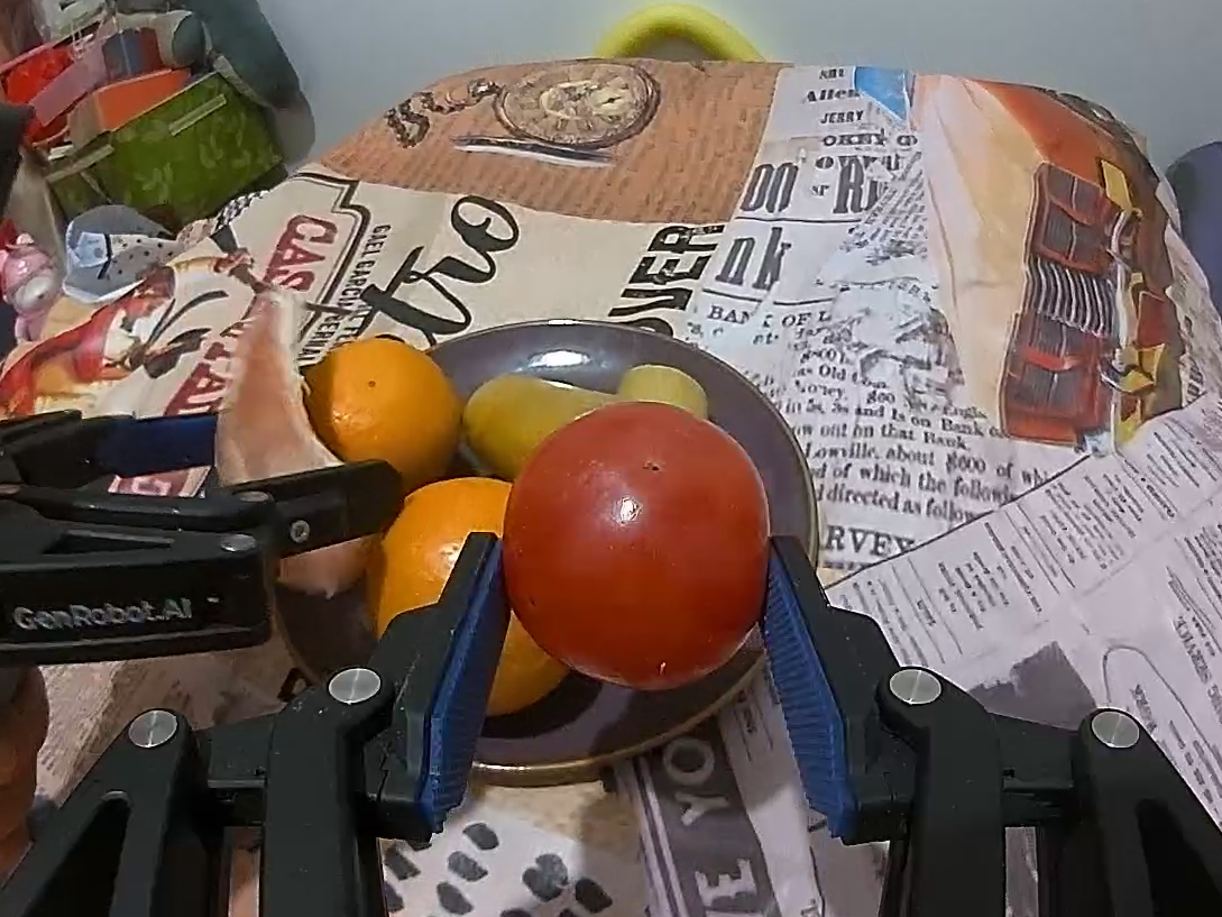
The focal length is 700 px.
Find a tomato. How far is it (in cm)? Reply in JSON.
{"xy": [637, 542], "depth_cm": 9.9}
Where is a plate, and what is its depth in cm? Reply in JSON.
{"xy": [761, 419], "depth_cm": 26.0}
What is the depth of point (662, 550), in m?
0.099
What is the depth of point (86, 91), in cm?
107.7
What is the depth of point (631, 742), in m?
0.173
